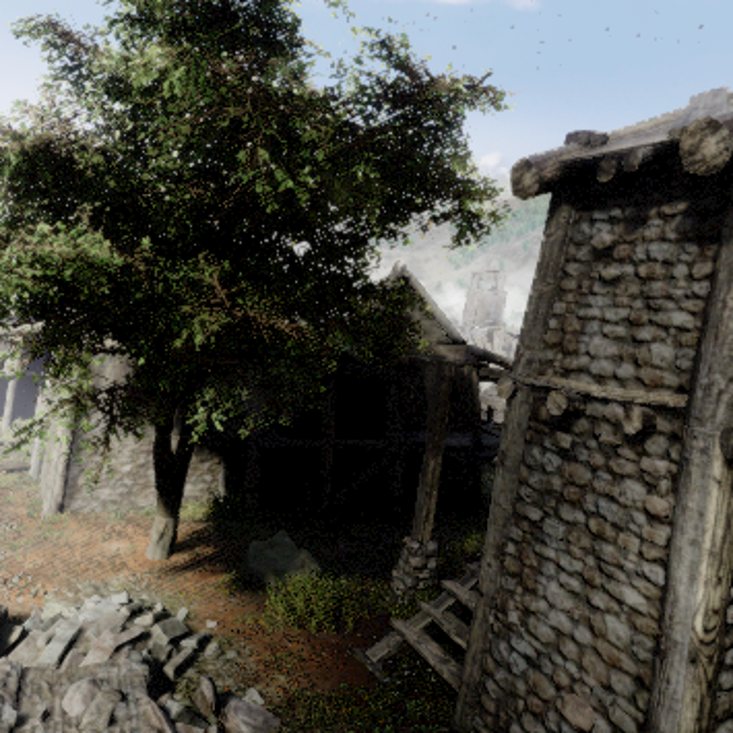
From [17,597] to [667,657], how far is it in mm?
11942

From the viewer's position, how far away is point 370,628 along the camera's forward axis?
12698 millimetres

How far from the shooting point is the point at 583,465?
330 inches

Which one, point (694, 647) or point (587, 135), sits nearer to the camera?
point (694, 647)

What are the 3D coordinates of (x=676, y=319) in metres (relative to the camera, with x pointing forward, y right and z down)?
(7.56, 3.33, -0.57)

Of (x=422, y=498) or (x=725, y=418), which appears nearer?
(x=725, y=418)

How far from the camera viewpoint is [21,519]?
60.7 feet

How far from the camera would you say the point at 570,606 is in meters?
8.31

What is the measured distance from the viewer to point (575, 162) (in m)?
8.73

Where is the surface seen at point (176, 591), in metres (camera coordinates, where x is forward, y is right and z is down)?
(14.19, -4.03, 4.61)

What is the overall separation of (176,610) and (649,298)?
34.0ft

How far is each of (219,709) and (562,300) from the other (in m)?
7.45

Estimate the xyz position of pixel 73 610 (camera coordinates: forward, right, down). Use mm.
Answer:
(12408, -5464, 4434)

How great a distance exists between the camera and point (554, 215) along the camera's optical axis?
9081 millimetres

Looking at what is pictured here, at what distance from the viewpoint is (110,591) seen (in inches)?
550

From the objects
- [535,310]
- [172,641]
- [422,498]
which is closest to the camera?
[535,310]

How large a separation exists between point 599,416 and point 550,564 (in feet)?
6.32

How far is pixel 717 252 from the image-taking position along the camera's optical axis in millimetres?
7136

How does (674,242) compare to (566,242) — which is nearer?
(674,242)

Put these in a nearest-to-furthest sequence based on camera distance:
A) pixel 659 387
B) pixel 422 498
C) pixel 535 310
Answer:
pixel 659 387 < pixel 535 310 < pixel 422 498

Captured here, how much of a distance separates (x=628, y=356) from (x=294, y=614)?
8.36 m

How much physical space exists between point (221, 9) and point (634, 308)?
8328 mm

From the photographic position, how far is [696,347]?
731 centimetres
